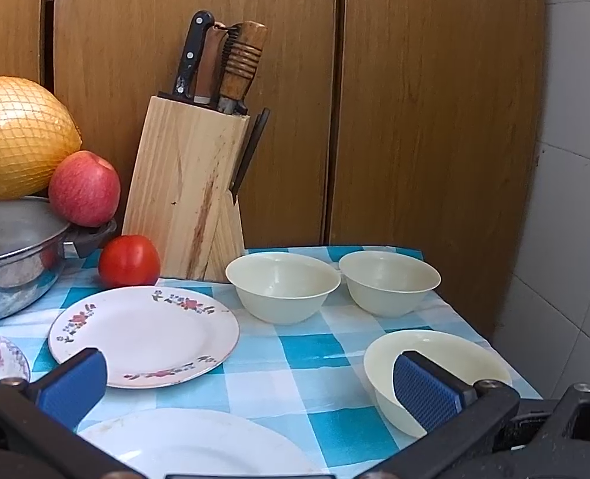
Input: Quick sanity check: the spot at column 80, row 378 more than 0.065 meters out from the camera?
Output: yep
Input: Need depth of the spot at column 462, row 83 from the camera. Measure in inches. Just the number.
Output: 23.4
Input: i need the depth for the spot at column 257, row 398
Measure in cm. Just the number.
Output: 32.5
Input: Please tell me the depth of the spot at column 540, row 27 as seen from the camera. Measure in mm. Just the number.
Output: 587
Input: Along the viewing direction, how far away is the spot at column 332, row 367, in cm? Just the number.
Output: 37.3
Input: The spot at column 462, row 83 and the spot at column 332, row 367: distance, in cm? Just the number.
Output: 46.5
